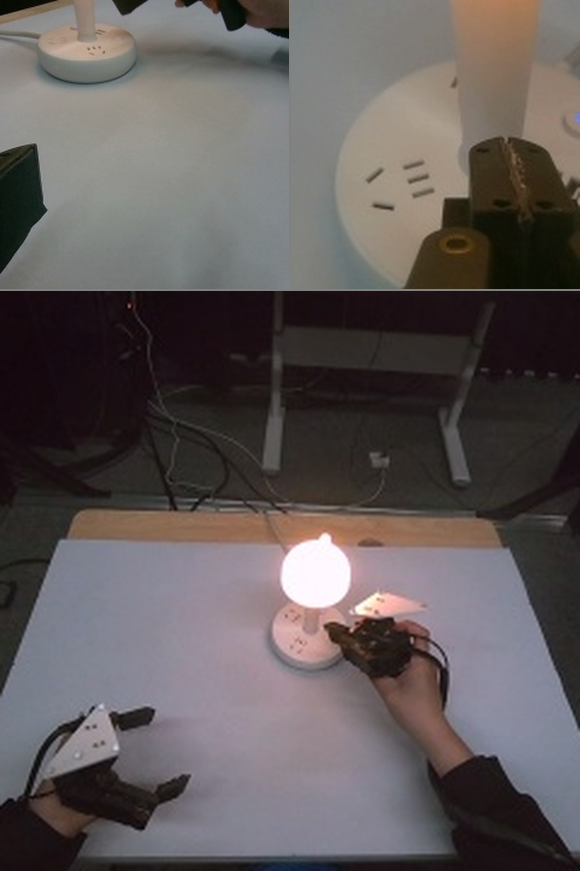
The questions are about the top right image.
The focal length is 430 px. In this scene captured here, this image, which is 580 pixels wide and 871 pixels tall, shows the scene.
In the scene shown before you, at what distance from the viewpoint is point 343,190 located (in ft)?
0.508

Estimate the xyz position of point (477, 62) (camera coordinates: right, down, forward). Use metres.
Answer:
(0.011, -0.021, 0.114)

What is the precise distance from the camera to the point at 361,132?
6.73 inches

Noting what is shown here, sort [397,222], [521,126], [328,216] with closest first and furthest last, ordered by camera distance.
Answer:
[521,126] < [397,222] < [328,216]

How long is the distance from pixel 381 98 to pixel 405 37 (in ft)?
0.279

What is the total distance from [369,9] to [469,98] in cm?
19.0

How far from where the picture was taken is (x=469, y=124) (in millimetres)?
121

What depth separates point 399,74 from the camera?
0.234 meters

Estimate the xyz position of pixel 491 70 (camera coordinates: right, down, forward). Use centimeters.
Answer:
(1.5, -2.0, 11.5)

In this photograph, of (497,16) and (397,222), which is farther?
(397,222)

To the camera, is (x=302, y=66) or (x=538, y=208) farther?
(x=302, y=66)

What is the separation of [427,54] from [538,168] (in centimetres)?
16.3

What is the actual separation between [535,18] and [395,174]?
76 mm

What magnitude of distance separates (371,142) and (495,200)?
0.094m

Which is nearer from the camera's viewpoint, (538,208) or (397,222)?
(538,208)

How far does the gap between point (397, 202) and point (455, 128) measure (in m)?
0.038

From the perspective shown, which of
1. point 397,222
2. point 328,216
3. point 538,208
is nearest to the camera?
point 538,208

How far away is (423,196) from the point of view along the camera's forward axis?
0.150 m

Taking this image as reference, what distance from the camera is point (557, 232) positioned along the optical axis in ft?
0.253

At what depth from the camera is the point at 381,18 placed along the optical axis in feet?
0.877

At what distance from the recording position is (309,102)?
0.226 metres

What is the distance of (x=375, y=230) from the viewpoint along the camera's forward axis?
0.144 meters

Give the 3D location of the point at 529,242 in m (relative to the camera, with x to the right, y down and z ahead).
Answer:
(0.017, 0.018, 0.077)
